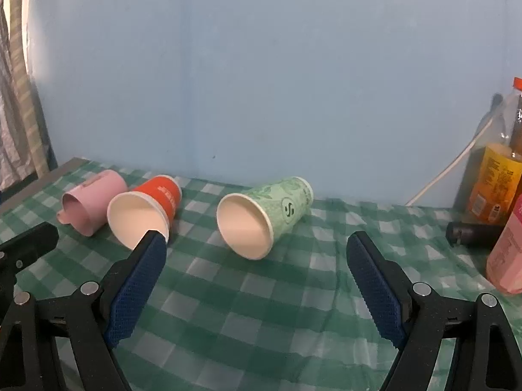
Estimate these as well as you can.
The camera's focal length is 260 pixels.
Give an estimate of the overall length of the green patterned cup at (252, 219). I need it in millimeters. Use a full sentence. The physical length of the green patterned cup at (252, 219) comes to roughly 126 mm.
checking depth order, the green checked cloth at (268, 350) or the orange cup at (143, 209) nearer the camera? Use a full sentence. Looking at the green checked cloth at (268, 350) and the orange cup at (143, 209), what sits nearer the lens is the green checked cloth.
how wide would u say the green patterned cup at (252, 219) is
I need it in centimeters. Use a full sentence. The breadth of the green patterned cup at (252, 219) is about 6.7 cm.
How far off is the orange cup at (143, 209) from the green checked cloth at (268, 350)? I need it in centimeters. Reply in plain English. Straight-line distance, the green checked cloth at (268, 350) to the orange cup at (143, 209): 23.5 cm.
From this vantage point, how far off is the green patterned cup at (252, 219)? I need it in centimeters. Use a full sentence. The green patterned cup at (252, 219) has a depth from the camera of 32.1 cm.
